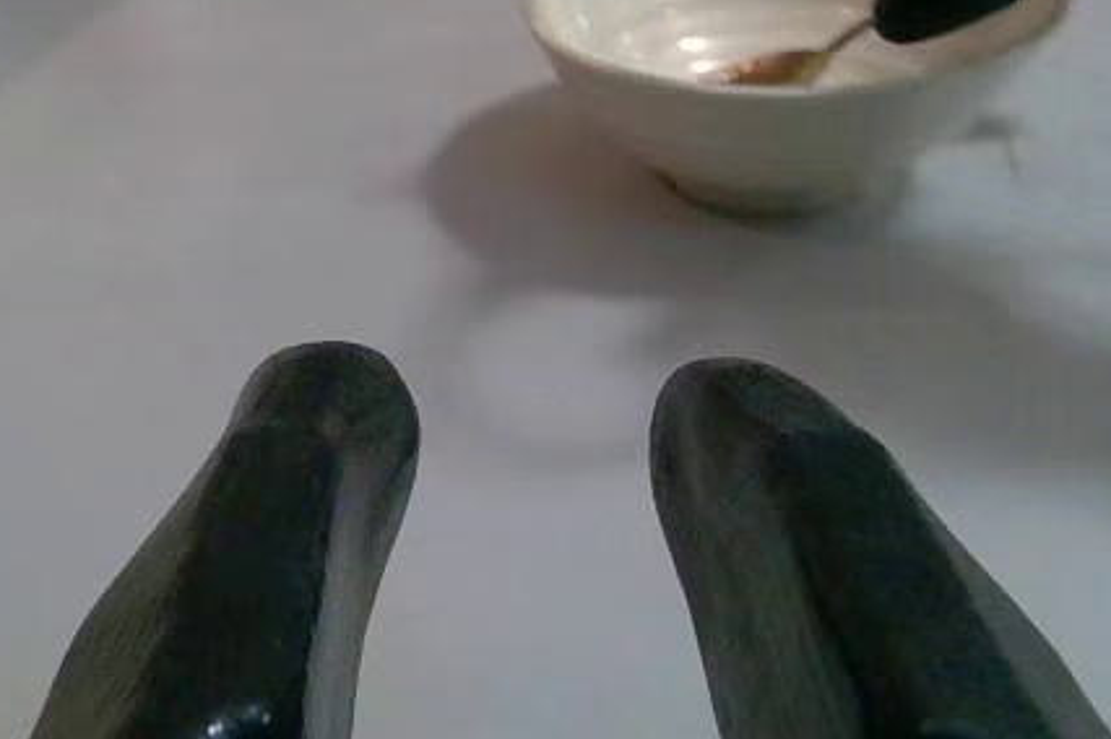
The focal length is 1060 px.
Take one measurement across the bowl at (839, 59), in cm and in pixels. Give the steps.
Physical size ≈ 12.4 cm
Edges: (547, 59), (1023, 59)
Apparent size = 1023 - 547 = 476 px
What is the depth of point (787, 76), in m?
0.33
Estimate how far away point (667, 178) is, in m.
0.35
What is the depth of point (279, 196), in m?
0.38
